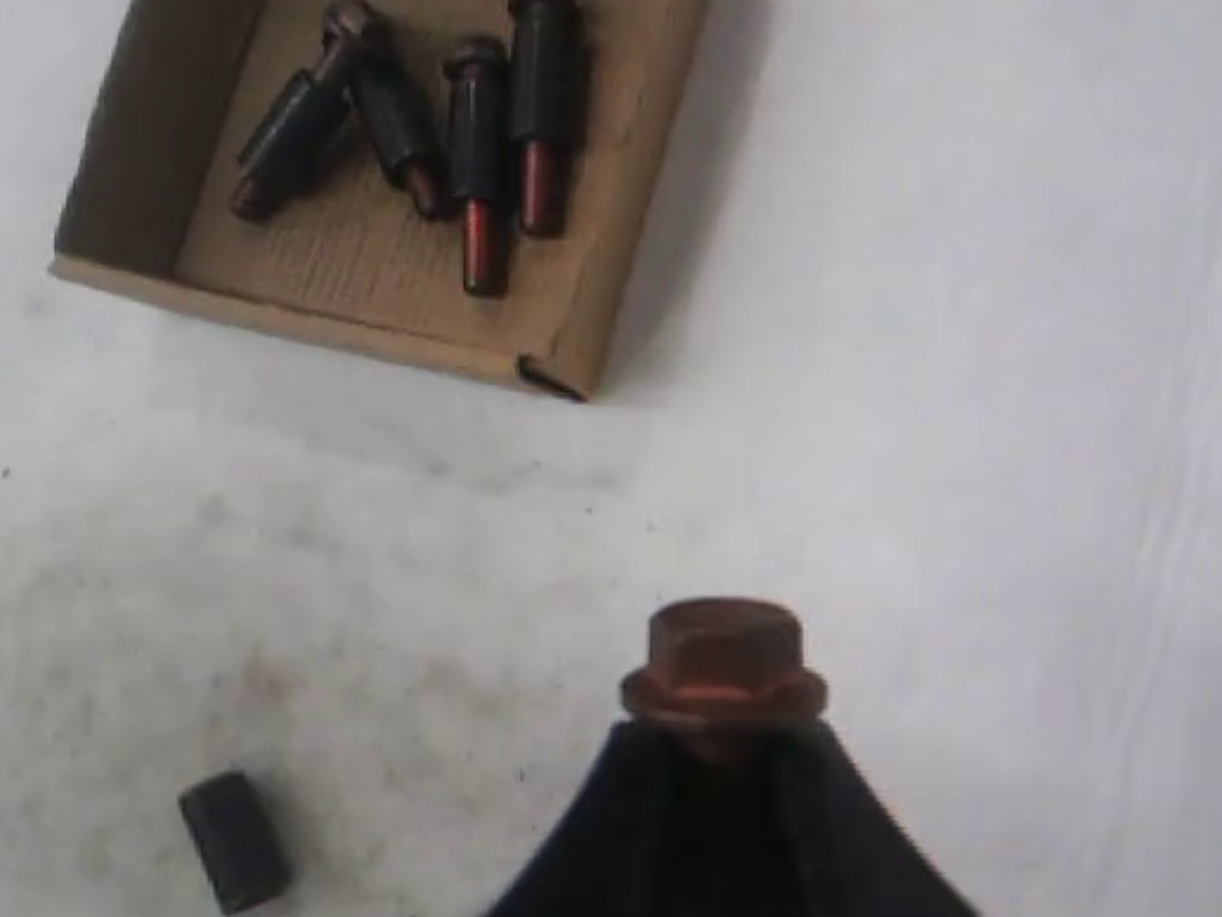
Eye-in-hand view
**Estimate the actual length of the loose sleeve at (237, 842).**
3.5 cm

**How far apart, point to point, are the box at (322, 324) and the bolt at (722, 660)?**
22.5 cm

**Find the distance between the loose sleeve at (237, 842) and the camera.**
30.5 cm

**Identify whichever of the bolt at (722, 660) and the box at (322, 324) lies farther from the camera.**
the box

